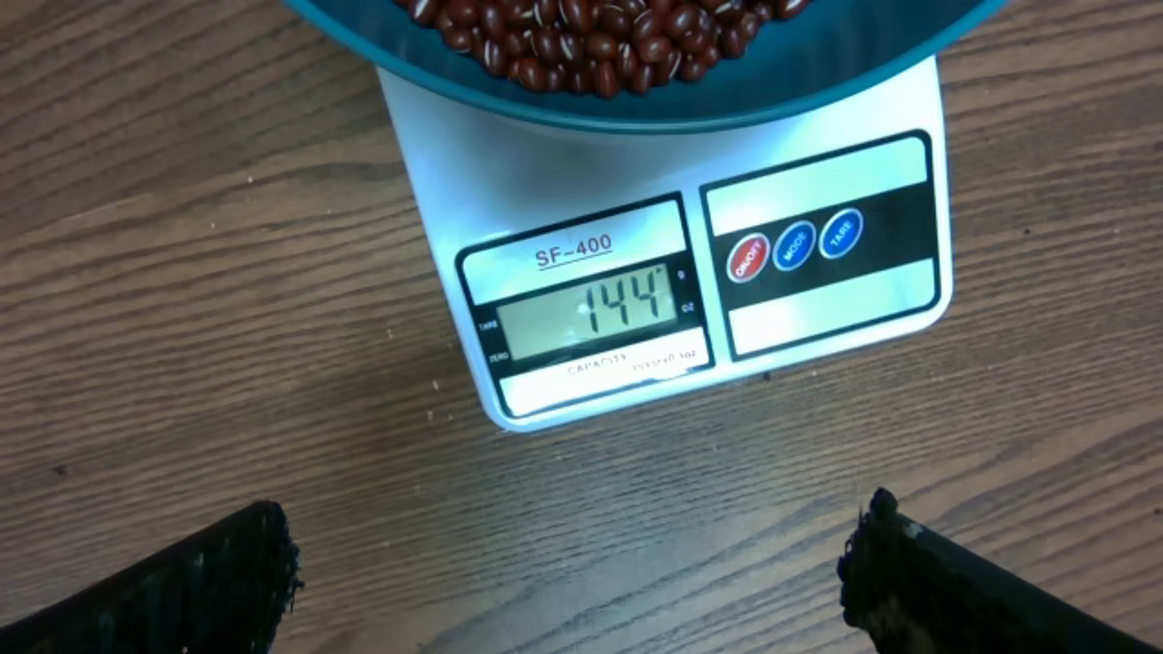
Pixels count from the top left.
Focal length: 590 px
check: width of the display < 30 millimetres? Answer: Yes
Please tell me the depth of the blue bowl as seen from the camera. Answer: 98 millimetres
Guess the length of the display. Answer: 52 millimetres
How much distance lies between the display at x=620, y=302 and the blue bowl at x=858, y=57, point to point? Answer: 96 millimetres
